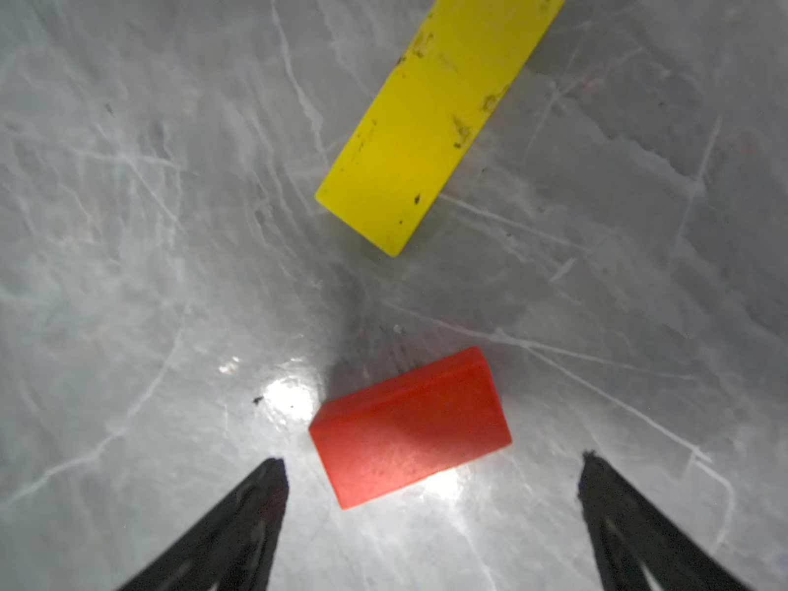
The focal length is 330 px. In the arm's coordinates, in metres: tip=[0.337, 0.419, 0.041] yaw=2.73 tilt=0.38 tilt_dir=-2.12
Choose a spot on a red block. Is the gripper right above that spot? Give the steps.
Red block: pixel (410, 432)
Spot straight below the gripper: (420, 458)
Gap right in the picture ≈ -0.003 m
Gap up in the picture ≈ 0.009 m
Picture right, in the arm's axes = (cos(yaw), sin(yaw)) = (cos(2.73), sin(2.73)) = (-0.916, 0.400)
Picture up, in the arm's axes = (-sin(yaw), cos(yaw)) = (-0.400, -0.916)
Move = gap right · picture right + gap up · picture up = -0.003 · (-0.916, 0.400) + 0.009 · (-0.400, -0.916) = (-0.001, -0.009) m
Target = tip + move = (0.337, 0.419) + (-0.001, -0.009) = (0.336, 0.410) m
Length of the move = √((-0.001)² + (-0.009)²) = 0.009 m
Lined up (within 0.02 m)? 0.009 < 0.02, so yes
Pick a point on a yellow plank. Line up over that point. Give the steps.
Yellow plank: pixel (439, 117)
Spot straight below the gripper: (420, 458)
Gap right in the picture ≈ 0.005 m
Gap up in the picture ≈ 0.096 m
Picture right, in the arm's axes = (cos(yaw), sin(yaw)) = (cos(2.73), sin(2.73)) = (-0.916, 0.400)
Picture up, in the arm's axes = (-sin(yaw), cos(yaw)) = (-0.400, -0.916)
Move = gap right · picture right + gap up · picture up = 0.005 · (-0.916, 0.400) + 0.096 · (-0.400, -0.916) = (-0.043, -0.086) m
Target = tip + move = (0.337, 0.419) + (-0.043, -0.086) = (0.294, 0.333) m
Length of the move = √((-0.043)² + (-0.086)²) = 0.096 m
Lined up already (within 0.02 m)? 0.096 ≥ 0.02, so no
